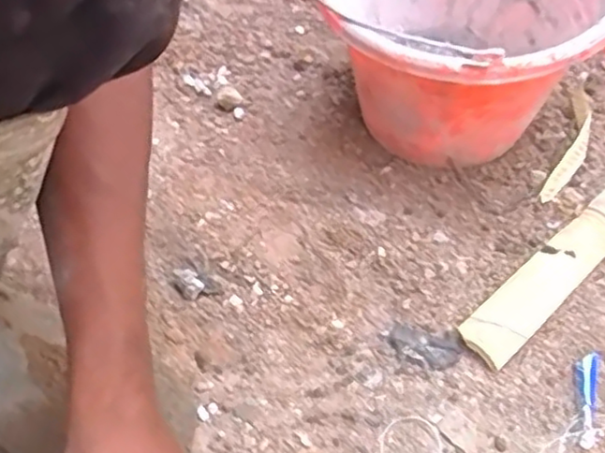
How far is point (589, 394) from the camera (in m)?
0.471
